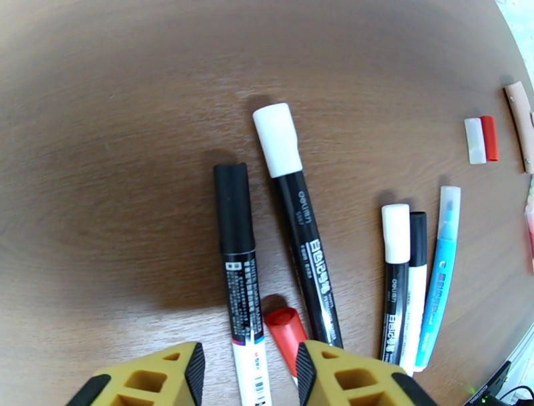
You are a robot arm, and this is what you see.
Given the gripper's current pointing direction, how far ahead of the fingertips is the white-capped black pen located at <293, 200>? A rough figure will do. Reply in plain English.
2 in.
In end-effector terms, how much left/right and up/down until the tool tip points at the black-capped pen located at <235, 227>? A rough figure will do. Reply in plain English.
Jog 0 in to the left and 1 in up.
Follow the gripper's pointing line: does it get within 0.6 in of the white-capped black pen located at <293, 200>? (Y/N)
N
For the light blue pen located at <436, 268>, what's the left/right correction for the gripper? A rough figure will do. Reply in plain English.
About 5 in to the right.
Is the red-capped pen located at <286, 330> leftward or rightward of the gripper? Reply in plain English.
Going by the photo, right.
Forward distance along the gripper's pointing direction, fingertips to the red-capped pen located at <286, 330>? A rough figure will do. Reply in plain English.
Approximately 1 in.
